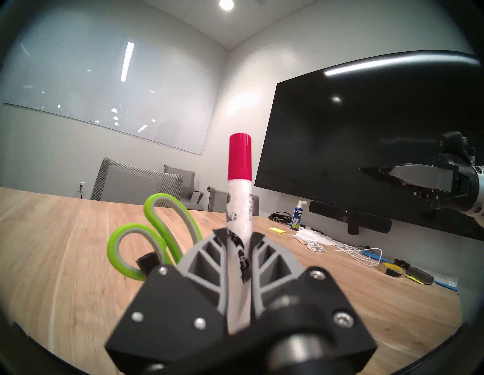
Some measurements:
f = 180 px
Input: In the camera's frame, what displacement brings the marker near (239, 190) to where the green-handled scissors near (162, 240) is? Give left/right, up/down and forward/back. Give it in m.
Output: left by 0.064 / down by 0.042 / forward by 0.030
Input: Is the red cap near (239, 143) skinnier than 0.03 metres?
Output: Yes
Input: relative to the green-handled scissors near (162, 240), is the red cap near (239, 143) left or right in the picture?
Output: right
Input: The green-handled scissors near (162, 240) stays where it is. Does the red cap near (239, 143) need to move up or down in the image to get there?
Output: down
